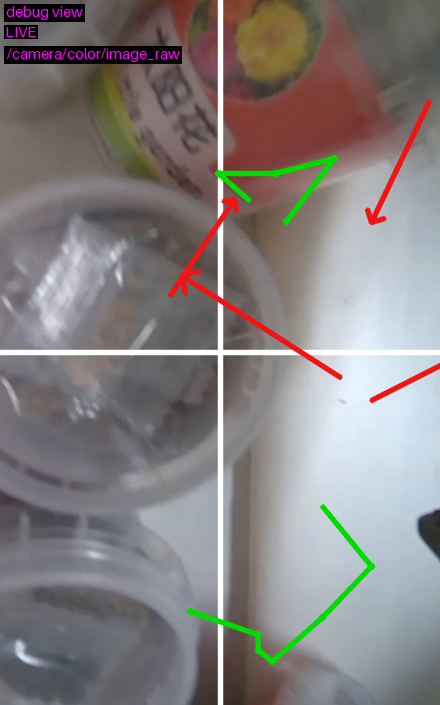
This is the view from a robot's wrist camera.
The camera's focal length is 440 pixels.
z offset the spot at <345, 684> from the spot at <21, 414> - 3.4 in
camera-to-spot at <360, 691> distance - 7.0 in
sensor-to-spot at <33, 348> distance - 3.4 in
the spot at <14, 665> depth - 3.7 in
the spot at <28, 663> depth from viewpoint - 3.7 in
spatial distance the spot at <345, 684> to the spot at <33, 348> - 6.5 in
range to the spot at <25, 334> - 3.4 in
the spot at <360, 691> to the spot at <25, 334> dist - 6.9 in
